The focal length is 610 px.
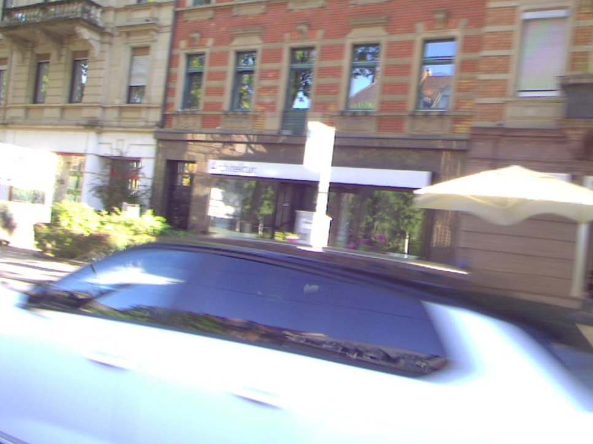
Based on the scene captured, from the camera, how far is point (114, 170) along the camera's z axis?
2470 cm

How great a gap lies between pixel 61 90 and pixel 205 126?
7.77 meters

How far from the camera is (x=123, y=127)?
75.8ft

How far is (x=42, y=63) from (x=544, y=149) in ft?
69.3

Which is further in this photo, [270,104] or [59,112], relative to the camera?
[59,112]

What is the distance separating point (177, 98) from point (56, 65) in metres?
6.82

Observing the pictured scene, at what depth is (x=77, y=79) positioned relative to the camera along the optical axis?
25.6m

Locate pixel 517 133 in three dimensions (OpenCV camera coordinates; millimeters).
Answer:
(5504, -2118, 14977)

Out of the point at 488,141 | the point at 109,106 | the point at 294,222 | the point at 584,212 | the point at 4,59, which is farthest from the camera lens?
the point at 4,59

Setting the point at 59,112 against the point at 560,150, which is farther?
the point at 59,112

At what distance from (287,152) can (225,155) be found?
2445mm

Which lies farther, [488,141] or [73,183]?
[73,183]

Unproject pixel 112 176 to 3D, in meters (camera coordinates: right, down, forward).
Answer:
(-7.25, -1.74, 24.54)

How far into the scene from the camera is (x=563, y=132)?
1386cm

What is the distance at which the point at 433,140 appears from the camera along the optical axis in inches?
639

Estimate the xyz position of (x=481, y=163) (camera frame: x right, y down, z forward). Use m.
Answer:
(4.78, -1.46, 15.56)

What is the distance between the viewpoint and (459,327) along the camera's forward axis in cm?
222

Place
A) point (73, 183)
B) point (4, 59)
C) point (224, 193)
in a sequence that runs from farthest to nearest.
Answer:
point (4, 59) > point (73, 183) > point (224, 193)

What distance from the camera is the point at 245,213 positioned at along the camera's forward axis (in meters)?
22.9

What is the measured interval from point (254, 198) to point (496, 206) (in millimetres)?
12327

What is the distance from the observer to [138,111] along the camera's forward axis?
75.4 feet

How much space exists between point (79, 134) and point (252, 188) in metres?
7.19

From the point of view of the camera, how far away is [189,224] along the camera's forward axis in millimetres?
21032
